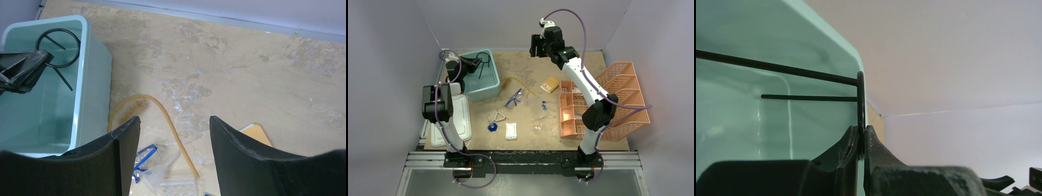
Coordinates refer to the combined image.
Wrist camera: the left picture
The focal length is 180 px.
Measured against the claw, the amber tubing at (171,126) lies left.
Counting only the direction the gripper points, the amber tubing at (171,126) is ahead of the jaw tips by 0.139 metres.
